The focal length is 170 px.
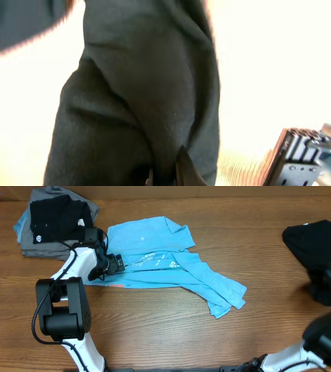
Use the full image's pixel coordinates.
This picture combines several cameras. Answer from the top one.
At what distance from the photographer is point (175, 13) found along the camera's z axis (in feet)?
0.687

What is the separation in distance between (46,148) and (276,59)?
42.7 cm

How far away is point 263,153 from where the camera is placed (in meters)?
0.319

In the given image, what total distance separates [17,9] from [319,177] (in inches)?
21.87

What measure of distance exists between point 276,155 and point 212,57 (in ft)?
0.770

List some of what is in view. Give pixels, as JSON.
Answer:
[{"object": "black garment", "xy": [140, 104]}]

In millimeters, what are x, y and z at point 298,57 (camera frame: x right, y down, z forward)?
(201, -53, 249)

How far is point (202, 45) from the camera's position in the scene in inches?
8.95

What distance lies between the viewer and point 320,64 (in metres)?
0.253

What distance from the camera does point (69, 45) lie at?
0.243 metres

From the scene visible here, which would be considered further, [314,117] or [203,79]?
[314,117]

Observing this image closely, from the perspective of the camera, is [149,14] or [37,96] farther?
[37,96]

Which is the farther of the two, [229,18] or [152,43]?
[229,18]

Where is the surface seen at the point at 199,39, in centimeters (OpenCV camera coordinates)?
(4.8, -7.0, 22.4)

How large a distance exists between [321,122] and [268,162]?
0.374ft

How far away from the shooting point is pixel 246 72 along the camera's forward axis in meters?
0.258

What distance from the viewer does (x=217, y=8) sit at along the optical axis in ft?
0.738

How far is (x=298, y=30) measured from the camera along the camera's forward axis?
0.235 metres
